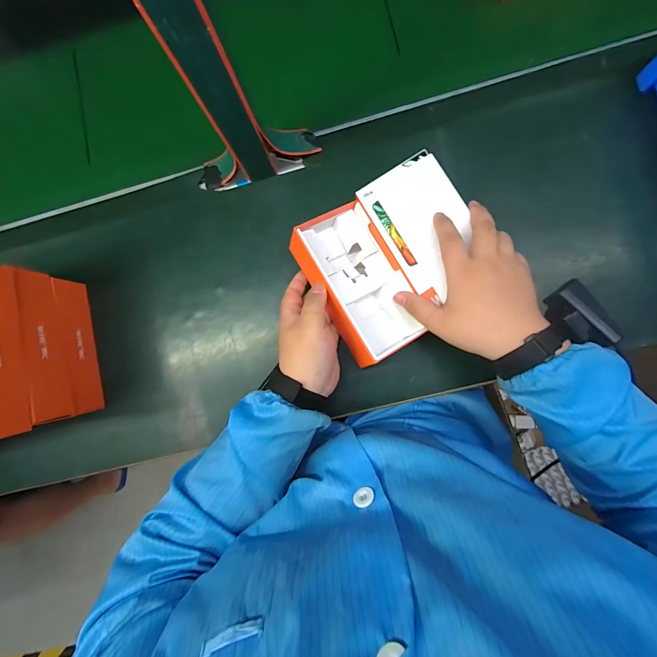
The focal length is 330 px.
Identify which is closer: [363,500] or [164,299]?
[363,500]

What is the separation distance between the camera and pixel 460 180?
48.3 cm

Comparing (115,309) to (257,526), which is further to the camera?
(115,309)

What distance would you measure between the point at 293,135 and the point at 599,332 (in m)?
0.44

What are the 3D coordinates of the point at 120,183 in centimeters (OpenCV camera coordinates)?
(-34.1, -23.7, 54.7)

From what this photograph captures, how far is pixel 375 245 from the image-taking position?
42.6cm

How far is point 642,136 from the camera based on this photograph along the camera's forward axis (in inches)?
17.35

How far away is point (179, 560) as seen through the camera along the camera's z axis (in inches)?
12.07

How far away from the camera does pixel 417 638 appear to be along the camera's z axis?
18.2cm

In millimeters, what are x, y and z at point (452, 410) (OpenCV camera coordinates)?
(198, 131, 531)

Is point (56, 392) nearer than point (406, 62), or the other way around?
point (56, 392)

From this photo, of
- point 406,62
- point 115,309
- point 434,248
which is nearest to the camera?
point 434,248

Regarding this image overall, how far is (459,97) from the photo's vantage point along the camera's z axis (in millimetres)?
463

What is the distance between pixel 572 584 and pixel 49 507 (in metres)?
1.21

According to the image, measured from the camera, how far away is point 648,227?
1.435 ft

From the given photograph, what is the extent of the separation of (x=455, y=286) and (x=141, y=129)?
0.56m

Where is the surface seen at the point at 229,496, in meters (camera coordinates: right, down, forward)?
(-0.098, 0.167, 0.331)

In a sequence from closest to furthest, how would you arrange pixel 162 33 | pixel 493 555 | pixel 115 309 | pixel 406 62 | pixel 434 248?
pixel 493 555
pixel 162 33
pixel 434 248
pixel 115 309
pixel 406 62

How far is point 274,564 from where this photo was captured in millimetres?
246

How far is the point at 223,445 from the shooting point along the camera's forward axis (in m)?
0.36

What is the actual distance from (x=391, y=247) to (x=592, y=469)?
0.988 ft

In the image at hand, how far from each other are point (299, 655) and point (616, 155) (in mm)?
628

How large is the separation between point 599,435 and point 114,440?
0.60 m
